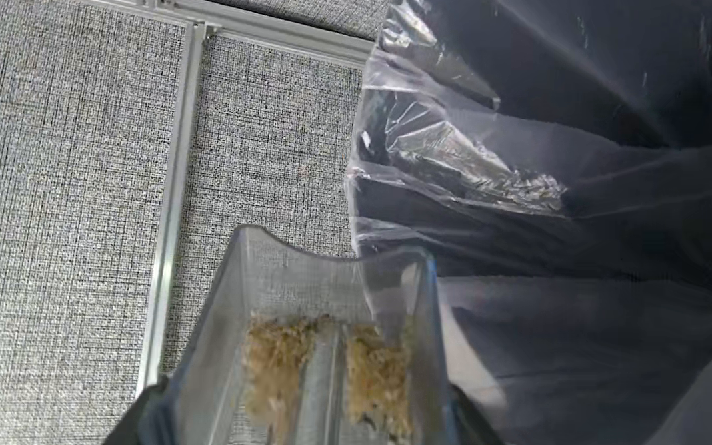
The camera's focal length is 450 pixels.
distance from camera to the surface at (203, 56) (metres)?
0.76
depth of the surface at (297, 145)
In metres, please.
0.82
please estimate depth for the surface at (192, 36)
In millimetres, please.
737
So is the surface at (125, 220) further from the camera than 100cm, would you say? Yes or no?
No
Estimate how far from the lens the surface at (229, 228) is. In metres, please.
0.77
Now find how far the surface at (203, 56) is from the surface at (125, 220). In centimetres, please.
30
